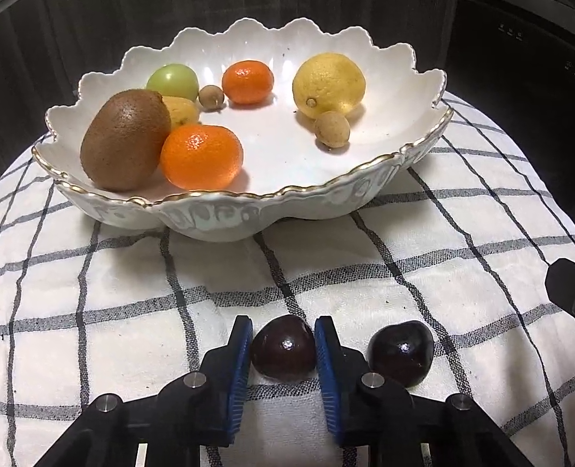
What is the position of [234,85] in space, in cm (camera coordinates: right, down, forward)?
(-4.5, -12.6, 22.7)

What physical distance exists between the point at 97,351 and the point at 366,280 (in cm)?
14.2

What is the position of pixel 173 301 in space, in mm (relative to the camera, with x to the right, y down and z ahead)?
(-57, 34, 138)

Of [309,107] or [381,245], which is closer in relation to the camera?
[381,245]

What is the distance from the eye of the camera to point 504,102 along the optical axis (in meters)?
0.472

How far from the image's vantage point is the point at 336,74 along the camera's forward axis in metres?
0.189

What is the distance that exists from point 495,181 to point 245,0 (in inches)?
24.66

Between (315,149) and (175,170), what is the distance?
0.101 m

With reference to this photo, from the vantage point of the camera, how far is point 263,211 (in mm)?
108

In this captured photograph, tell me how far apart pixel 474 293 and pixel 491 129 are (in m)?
0.230

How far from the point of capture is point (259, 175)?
18.8 centimetres

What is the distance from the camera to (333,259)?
6.08 inches

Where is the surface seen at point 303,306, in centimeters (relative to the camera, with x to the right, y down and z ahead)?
(0.7, 3.4, 13.8)

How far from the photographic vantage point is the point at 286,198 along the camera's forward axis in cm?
10.4

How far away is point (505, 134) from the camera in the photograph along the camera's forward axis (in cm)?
25.9

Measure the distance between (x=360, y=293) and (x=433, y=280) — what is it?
4.3 centimetres

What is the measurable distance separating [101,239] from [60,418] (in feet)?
0.369

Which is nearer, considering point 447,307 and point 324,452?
point 324,452

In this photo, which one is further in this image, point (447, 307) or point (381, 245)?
point (381, 245)

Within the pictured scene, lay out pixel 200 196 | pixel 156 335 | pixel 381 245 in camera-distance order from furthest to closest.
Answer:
pixel 381 245 → pixel 156 335 → pixel 200 196

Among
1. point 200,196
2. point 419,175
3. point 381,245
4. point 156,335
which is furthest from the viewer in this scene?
point 419,175

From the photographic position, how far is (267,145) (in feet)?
0.686

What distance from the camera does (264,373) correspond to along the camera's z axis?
0.105 meters
